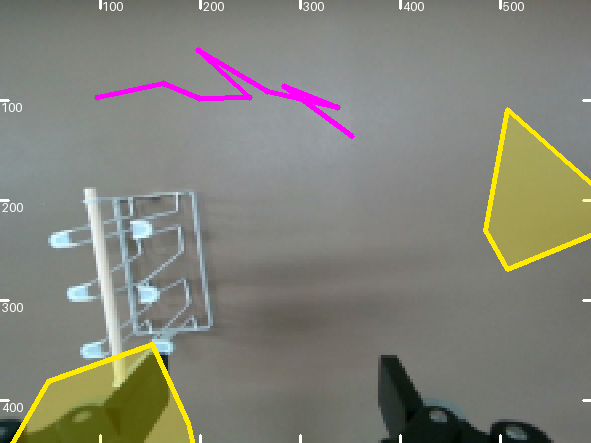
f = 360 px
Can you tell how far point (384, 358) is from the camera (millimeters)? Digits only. 148
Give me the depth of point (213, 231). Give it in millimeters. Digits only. 576
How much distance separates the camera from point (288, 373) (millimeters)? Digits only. 601
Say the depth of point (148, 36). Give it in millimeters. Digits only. 541
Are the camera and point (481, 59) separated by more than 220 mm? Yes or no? yes
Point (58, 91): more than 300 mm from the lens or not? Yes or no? yes
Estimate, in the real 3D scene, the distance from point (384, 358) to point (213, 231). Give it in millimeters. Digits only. 463
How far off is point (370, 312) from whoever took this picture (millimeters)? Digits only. 581
